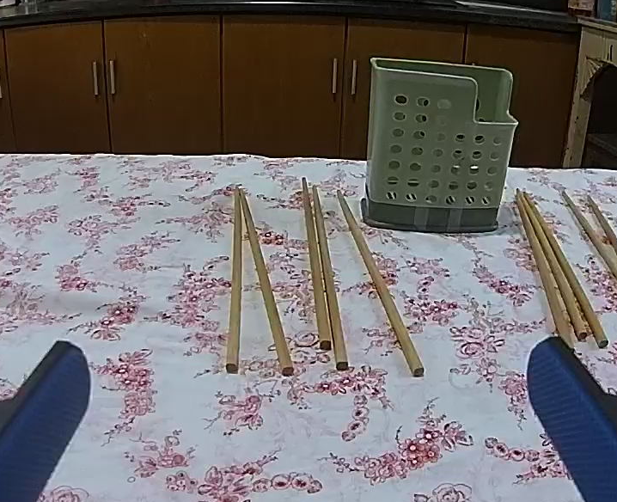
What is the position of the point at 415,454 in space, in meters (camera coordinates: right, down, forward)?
(0.055, 0.106, 0.257)

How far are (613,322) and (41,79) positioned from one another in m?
1.729

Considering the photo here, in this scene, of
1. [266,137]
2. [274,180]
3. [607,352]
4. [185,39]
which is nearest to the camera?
[607,352]

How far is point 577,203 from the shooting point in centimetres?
54.9

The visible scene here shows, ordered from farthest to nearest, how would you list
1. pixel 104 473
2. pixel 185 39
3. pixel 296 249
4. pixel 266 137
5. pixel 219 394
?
pixel 266 137 → pixel 185 39 → pixel 296 249 → pixel 219 394 → pixel 104 473

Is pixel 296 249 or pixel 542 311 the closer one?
pixel 542 311

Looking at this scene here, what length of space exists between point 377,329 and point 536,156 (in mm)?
1602

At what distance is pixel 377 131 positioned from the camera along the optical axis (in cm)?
44.3

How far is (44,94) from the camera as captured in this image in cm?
154.8

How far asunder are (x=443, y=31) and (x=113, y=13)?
1.034 metres

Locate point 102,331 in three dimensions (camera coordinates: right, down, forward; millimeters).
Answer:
(-136, 55, 330)

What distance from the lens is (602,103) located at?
1.565m

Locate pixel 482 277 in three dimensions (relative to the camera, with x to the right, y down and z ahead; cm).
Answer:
(13.9, 2.3, 40.8)

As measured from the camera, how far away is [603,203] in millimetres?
553

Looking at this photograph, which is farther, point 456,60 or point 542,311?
point 456,60

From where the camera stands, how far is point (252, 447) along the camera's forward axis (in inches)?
10.16

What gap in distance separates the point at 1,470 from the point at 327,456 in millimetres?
202

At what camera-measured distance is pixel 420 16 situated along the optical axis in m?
1.472

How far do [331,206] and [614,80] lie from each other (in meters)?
1.540

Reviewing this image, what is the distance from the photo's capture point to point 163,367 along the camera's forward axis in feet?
1.002

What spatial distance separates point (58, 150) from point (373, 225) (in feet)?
5.007

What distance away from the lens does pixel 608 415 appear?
3.31 inches

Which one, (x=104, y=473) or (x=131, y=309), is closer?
(x=104, y=473)
